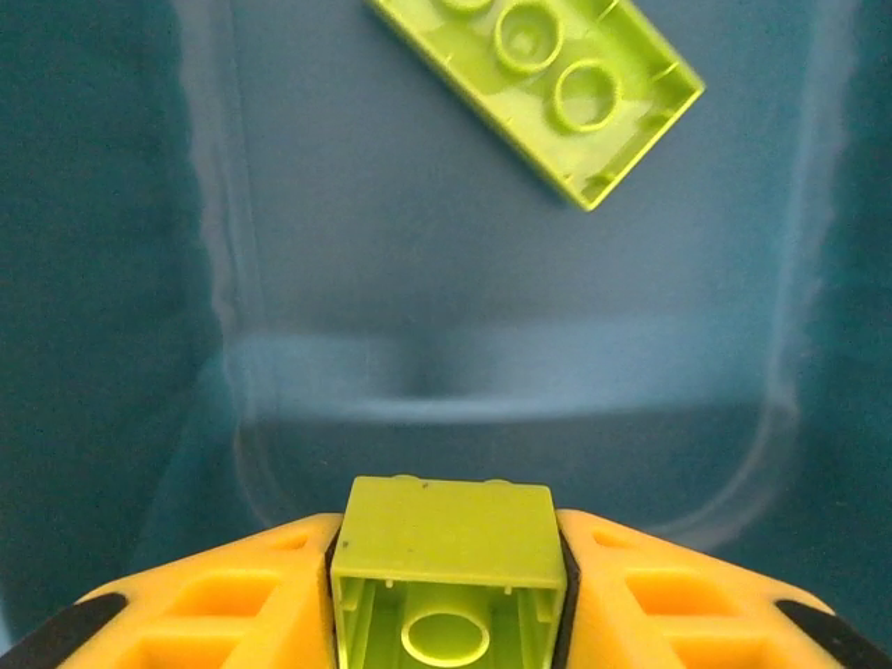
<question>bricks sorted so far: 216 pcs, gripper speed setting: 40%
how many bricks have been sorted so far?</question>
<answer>216 pcs have been sorted so far.</answer>
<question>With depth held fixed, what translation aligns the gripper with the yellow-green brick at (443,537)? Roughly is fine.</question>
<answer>left 0 mm and up 13 mm</answer>
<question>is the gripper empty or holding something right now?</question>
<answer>It's holding a lime green toy brick between its fingers.</answer>
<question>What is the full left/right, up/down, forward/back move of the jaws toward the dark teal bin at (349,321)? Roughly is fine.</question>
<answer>left 22 mm, up 20 mm and forward 45 mm</answer>
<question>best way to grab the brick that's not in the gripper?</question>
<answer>Pinch it across its long sides.</answer>
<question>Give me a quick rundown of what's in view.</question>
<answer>Orange-yellow gripper fingers at the bottom hold a lime green toy brick. Another lime green brick lies hollow side up near the top, in what looks like a clear container with rounded corners. The surroundings are dark teal.</answer>
